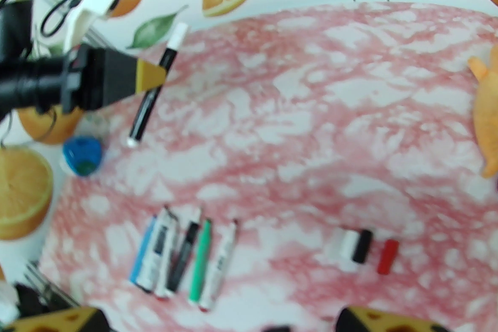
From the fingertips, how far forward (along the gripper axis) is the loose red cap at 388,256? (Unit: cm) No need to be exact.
14 cm
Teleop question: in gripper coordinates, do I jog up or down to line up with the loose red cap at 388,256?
down
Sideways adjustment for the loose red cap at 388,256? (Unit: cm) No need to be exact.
right by 17 cm
